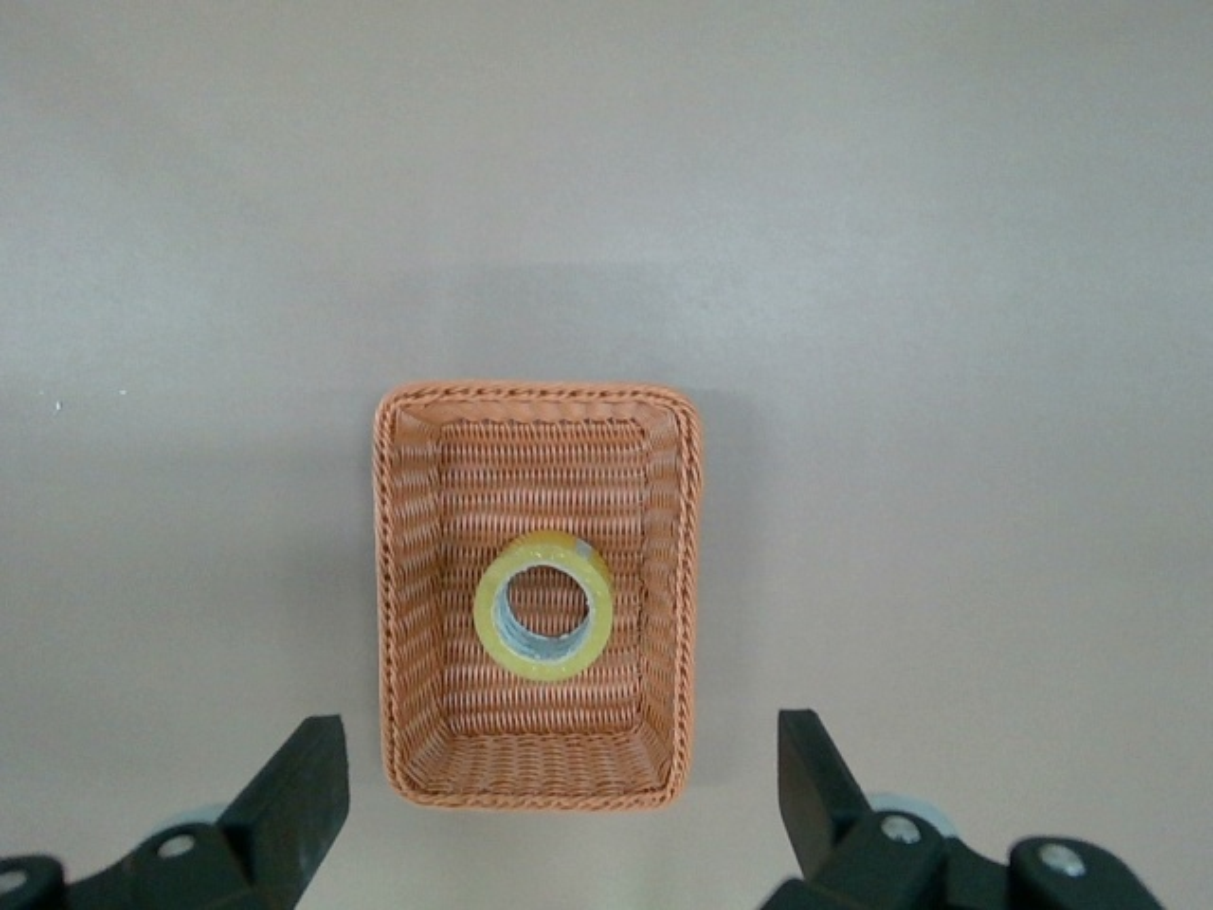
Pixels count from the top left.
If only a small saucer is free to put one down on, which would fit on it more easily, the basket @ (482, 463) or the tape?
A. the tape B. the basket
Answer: A
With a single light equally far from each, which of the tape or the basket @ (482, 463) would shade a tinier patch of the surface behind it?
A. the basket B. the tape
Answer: B
